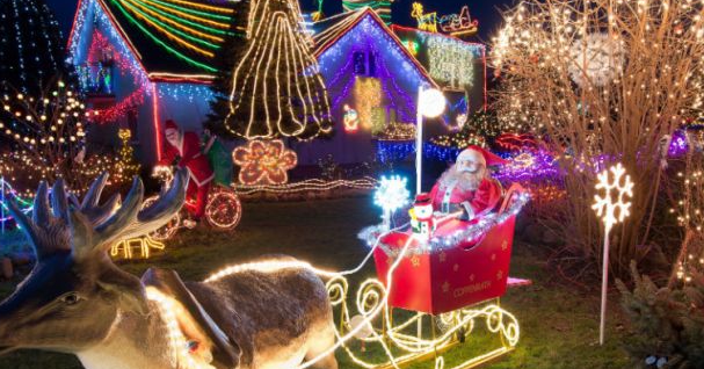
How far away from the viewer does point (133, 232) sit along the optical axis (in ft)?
9.45

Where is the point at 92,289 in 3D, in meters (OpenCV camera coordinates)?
(-1.00, 0.41, 2.65)

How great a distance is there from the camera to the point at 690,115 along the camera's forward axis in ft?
27.8

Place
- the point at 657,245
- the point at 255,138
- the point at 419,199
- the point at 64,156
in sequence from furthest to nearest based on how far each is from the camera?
1. the point at 255,138
2. the point at 64,156
3. the point at 657,245
4. the point at 419,199

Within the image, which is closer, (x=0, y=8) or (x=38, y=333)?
(x=38, y=333)

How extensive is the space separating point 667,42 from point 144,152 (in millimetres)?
15753

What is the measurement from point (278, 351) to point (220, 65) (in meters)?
14.1

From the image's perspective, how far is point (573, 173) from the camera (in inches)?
331

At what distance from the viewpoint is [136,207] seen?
2801 millimetres

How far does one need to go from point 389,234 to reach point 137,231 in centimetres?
268

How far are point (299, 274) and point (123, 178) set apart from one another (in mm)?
10823

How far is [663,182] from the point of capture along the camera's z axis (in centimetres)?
934

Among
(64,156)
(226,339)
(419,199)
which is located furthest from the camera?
(64,156)

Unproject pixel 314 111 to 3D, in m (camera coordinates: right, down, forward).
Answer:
(-0.93, -1.87, 17.56)

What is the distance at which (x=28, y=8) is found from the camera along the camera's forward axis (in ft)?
56.1

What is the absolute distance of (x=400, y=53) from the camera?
23.1 meters

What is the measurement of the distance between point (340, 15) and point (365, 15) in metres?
2.83

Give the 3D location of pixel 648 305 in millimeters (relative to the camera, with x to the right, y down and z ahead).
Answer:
(2249, 916, 4807)

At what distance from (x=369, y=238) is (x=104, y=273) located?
3164 millimetres

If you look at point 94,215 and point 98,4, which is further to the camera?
point 98,4

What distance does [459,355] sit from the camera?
5.97 metres

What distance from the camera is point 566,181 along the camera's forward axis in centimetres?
874

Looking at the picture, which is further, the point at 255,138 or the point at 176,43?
the point at 176,43
